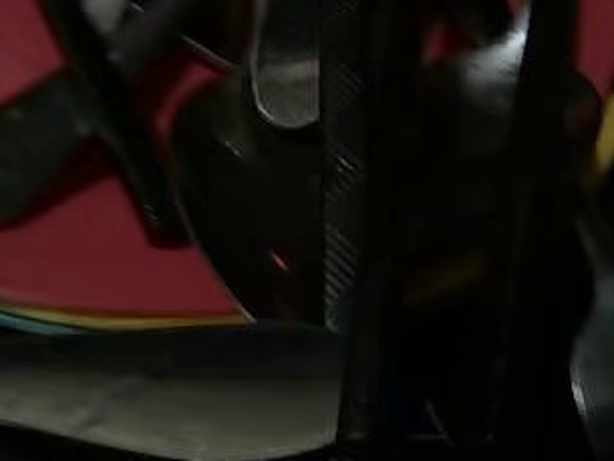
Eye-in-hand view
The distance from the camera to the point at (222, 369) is 9 centimeters.
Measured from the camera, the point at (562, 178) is 13 centimeters away.
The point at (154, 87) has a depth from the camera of 18 centimeters.
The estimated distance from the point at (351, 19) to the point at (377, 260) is 3 centimeters.
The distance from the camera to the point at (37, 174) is 15 centimeters.
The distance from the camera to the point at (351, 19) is 10 centimeters.
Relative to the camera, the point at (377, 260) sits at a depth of 9 centimeters.
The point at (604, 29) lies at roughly 18 centimeters from the camera.
